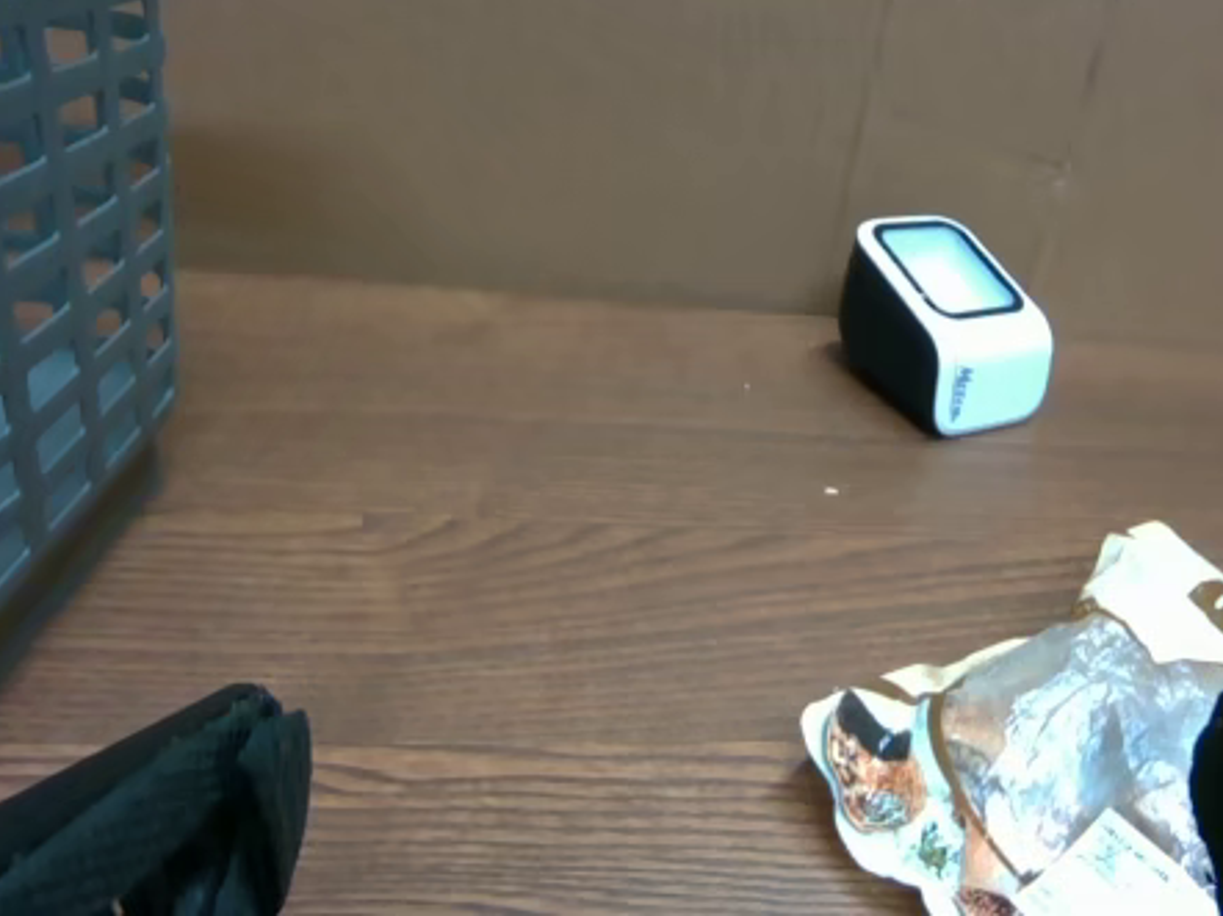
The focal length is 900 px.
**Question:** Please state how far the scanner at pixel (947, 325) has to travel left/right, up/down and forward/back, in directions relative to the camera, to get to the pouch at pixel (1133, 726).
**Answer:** Right 0.4 cm / down 14.9 cm / back 21.4 cm.

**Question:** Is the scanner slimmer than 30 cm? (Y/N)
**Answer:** Y.

